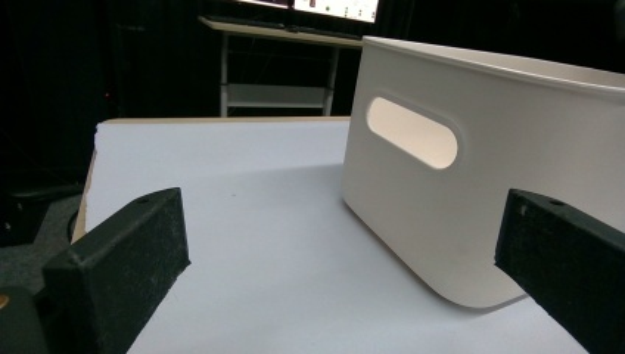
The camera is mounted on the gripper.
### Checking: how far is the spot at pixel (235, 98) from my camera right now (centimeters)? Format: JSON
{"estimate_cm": 193.7}

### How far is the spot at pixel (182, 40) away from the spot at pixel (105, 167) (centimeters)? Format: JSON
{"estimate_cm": 171.4}

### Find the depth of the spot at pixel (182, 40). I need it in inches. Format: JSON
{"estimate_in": 69.8}

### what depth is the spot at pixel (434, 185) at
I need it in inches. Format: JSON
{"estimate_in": 7.9}

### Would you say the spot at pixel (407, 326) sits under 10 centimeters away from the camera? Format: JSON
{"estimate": false}

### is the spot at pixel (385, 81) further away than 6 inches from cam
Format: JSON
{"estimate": true}

